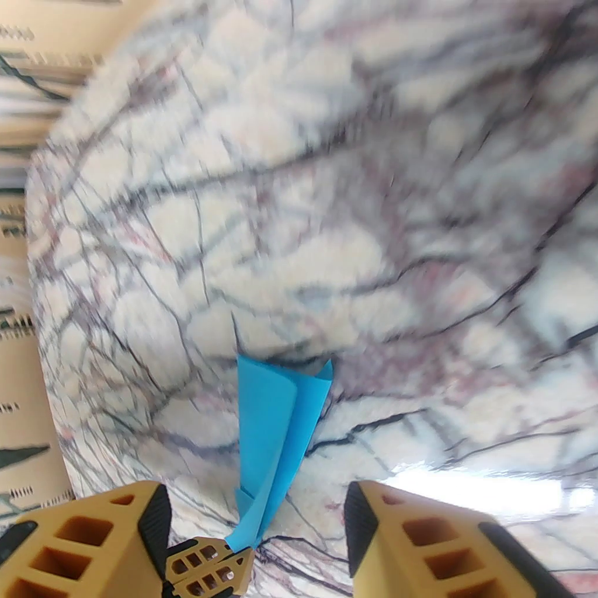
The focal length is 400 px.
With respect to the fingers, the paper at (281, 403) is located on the right.
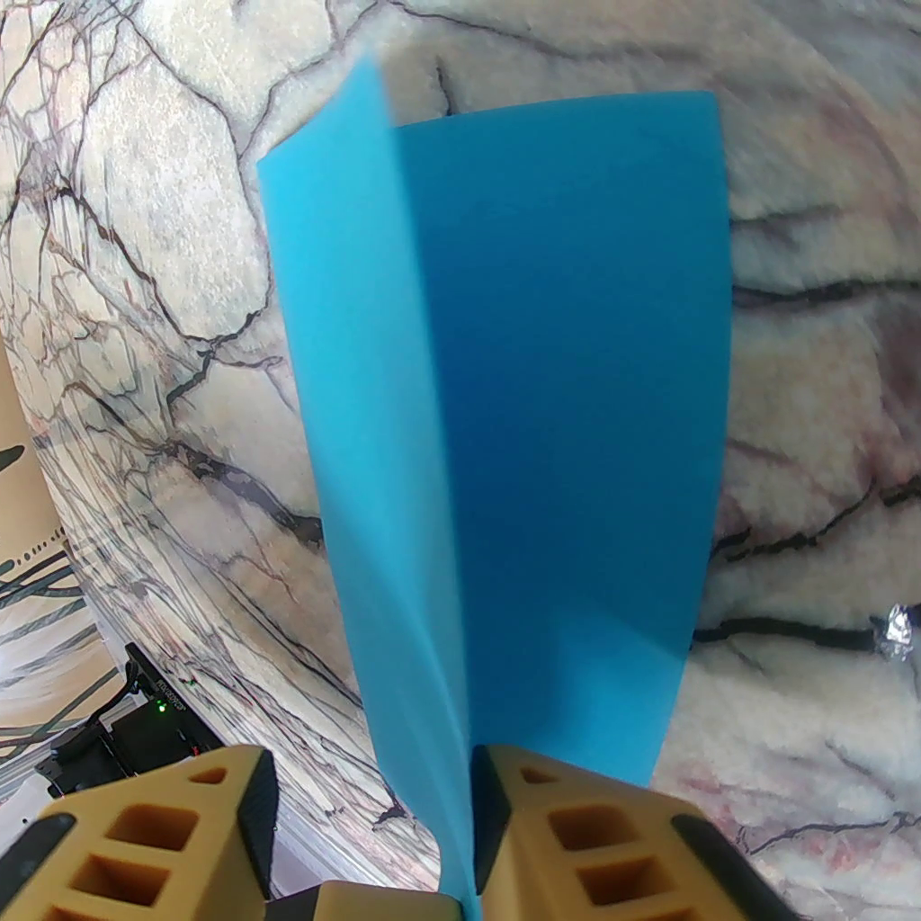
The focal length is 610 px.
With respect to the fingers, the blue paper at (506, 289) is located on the right.
